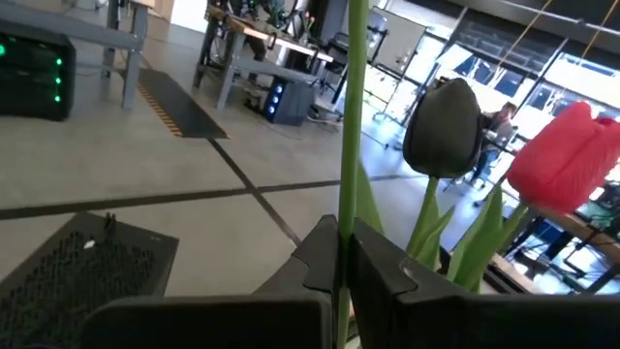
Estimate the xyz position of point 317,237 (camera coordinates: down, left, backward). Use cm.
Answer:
(1.7, -0.1, -8.6)

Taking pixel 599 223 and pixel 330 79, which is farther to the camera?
pixel 330 79

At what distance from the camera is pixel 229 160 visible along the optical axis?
2337 millimetres

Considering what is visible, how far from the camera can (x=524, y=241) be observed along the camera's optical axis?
260.4 cm

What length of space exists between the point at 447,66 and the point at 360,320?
5.085 metres

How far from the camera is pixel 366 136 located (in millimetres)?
4406

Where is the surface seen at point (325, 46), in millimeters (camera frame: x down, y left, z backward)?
(-1530, -150, -3648)

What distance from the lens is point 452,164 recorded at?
0.450 feet

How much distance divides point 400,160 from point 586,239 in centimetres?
266.4

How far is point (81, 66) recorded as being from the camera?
2.269 metres

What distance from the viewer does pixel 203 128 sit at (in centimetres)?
259.9

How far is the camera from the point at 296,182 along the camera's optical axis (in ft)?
8.180

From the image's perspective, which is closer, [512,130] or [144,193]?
[144,193]

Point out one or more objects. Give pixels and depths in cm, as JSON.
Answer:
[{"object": "dark-headed artificial flower", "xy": [441, 130], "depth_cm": 13.5}]

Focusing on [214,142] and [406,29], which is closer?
[214,142]

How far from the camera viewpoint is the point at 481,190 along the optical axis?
13.705 feet

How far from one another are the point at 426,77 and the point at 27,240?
15.771 feet

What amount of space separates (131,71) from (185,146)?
67.1cm
